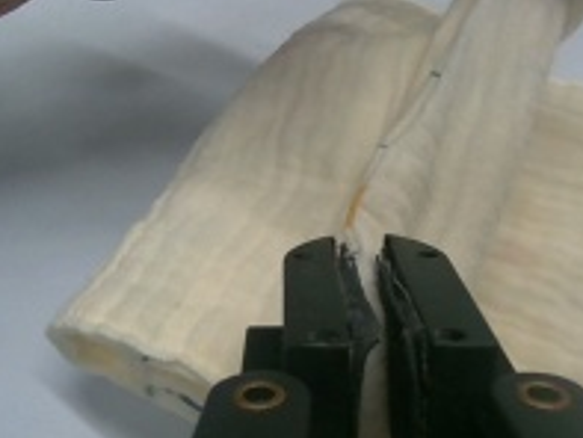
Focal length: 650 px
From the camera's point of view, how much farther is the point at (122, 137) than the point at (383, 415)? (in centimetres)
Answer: 14.1 cm
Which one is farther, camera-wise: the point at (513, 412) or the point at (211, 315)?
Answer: The point at (211, 315)
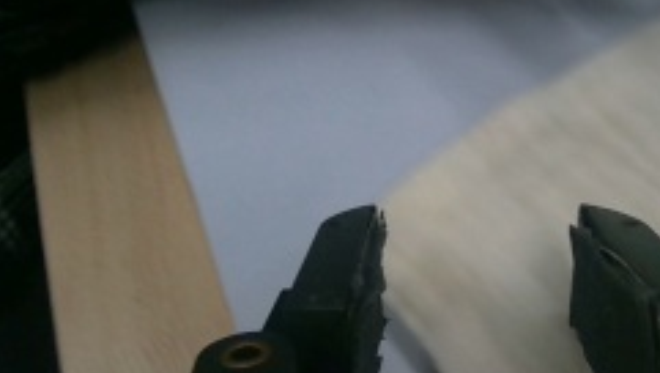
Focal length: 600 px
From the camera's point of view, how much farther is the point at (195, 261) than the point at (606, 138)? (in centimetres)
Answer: 3.1 cm
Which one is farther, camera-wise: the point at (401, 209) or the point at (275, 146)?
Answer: The point at (275, 146)
